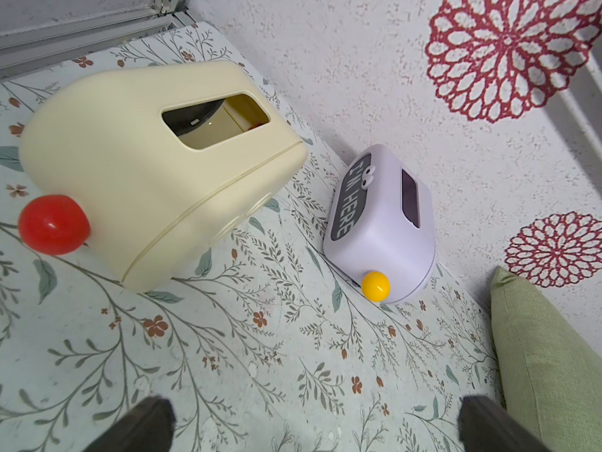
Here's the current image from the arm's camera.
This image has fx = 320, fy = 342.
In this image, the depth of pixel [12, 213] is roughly 21.5 cm.
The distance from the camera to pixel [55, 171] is 18.3 cm.
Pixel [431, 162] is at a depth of 52.9 cm.
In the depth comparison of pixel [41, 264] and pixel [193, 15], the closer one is pixel [41, 264].
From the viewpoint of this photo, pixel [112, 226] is 18.0 cm away.
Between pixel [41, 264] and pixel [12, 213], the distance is 3.6 cm.
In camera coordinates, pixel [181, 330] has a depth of 24.4 cm.
